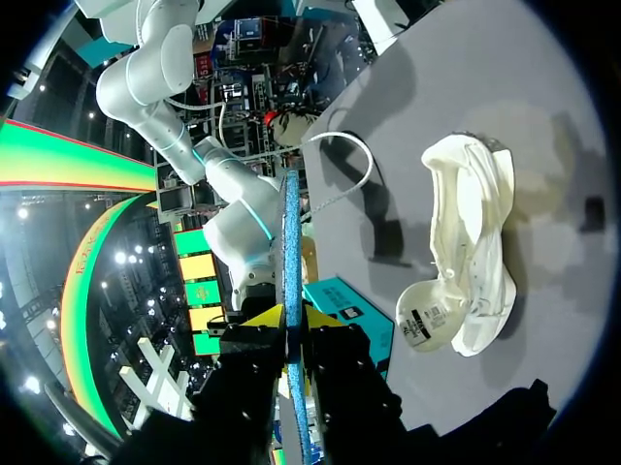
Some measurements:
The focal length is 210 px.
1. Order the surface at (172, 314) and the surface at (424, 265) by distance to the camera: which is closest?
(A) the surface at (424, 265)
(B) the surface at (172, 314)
A
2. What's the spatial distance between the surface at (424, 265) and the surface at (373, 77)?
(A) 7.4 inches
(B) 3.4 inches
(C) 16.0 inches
C
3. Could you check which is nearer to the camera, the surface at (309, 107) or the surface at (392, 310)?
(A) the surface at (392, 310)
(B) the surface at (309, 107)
A
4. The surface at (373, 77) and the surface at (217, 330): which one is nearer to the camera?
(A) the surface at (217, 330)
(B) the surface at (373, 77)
A
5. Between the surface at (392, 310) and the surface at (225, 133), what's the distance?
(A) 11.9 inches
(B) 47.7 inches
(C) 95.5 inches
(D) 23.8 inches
C
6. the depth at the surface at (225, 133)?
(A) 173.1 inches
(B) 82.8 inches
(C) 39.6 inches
B
